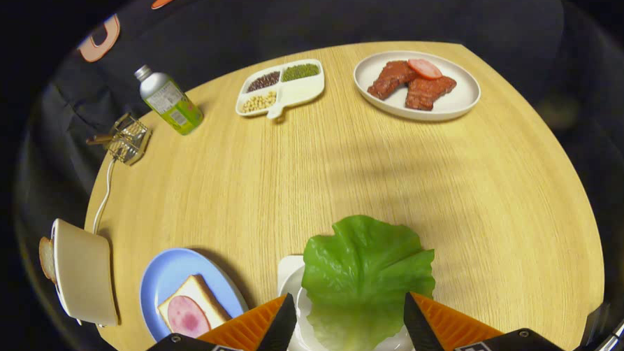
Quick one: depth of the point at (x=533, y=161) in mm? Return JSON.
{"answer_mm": 207}
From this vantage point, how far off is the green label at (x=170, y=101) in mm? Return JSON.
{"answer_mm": 337}
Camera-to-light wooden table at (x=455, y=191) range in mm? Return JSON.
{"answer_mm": 222}
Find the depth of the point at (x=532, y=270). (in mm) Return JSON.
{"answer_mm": 142}
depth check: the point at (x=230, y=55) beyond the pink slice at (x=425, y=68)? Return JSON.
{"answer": true}
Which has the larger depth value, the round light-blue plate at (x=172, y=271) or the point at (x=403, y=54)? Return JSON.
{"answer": "point at (x=403, y=54)"}
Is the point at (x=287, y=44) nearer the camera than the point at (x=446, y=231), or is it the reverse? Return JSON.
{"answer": "point at (x=446, y=231)"}
